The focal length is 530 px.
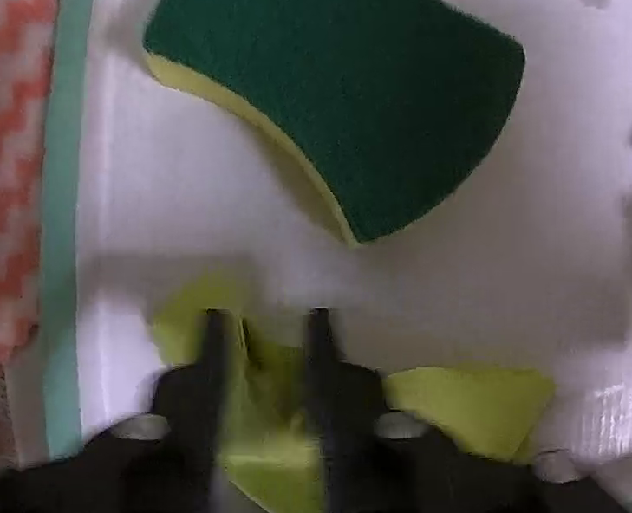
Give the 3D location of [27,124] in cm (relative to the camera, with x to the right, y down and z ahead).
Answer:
(-8.2, -3.6, 13.2)

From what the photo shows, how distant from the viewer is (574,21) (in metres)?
0.169

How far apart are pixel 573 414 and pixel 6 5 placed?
218 mm

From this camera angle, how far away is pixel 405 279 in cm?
15.8

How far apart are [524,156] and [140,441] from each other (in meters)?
0.143

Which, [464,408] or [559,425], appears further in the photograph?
[559,425]

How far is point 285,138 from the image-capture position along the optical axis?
0.435 ft

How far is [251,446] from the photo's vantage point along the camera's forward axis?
0.434 feet

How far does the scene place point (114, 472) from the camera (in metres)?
0.070

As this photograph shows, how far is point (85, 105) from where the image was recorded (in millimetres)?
149

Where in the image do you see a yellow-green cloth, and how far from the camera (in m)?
(289, 425), 0.135 m

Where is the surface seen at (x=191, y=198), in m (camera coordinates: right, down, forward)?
(-0.037, -0.017, 0.155)

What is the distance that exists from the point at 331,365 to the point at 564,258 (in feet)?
0.328

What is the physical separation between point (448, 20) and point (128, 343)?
0.132 m

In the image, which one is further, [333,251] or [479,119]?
[333,251]

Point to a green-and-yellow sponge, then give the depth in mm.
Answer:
[334, 61], 131 mm

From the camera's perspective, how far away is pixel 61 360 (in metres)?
0.129

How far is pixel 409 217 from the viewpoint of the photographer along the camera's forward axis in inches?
5.12
